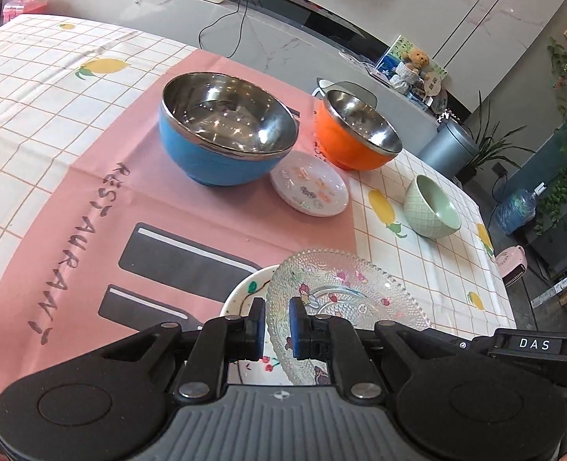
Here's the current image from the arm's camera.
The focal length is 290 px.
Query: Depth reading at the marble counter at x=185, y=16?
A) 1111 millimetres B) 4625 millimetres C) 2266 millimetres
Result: A
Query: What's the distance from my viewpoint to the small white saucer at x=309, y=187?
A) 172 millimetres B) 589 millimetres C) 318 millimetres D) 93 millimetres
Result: C
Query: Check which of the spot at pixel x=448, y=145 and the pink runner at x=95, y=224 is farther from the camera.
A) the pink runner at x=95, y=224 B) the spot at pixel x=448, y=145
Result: B
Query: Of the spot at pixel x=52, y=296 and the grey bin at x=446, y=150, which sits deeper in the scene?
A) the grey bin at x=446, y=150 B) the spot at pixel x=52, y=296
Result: A
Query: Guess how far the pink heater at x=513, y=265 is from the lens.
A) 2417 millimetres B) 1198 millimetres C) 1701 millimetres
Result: B
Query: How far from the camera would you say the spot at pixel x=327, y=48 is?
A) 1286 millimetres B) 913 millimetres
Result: A
